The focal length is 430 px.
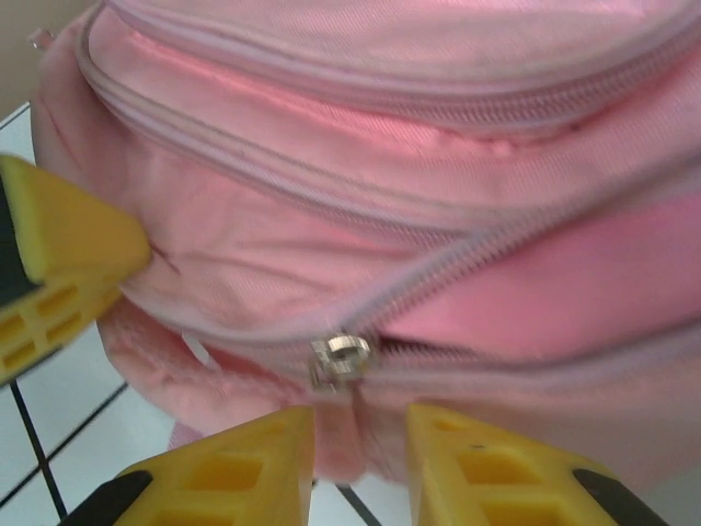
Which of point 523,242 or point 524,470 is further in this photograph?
point 523,242

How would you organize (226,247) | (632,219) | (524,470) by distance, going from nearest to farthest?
(524,470) → (632,219) → (226,247)

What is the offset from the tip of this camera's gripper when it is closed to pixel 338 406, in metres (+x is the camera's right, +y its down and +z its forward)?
(-0.005, -0.002, 0.007)

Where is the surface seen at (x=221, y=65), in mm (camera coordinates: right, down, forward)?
(-38, -59, 126)

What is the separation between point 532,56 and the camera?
8.9 cm

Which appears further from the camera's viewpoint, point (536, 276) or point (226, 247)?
point (226, 247)

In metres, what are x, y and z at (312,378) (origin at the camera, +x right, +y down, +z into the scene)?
(-0.009, 0.025, 0.099)

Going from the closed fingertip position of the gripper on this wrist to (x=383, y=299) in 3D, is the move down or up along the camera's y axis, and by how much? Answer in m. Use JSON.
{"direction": "up", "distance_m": 0.028}

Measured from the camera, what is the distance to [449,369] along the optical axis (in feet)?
0.301

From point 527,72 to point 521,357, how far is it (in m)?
0.058

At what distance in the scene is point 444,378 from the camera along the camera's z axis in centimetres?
9.2

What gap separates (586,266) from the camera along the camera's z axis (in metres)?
0.087

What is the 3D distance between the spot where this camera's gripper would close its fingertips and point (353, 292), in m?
0.029

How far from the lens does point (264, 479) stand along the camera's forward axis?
0.062m

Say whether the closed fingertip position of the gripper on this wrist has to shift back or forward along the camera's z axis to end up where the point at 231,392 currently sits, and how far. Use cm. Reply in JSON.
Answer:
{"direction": "forward", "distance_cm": 2.2}

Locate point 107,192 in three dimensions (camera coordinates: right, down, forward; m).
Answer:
(-0.078, -0.024, 0.138)

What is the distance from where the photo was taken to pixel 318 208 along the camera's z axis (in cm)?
10.5

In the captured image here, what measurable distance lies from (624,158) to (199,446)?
0.096 m

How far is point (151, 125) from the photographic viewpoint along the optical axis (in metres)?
0.131

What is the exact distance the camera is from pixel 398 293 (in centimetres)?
9.2

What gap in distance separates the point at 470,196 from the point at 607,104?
3.4 cm

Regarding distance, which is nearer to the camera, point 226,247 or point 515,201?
point 515,201

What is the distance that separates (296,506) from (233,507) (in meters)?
0.017

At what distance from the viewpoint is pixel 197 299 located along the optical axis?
111 mm

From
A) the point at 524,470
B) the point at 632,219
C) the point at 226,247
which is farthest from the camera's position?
the point at 226,247

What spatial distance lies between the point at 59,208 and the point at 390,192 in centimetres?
8.0

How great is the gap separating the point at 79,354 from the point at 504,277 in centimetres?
22.8
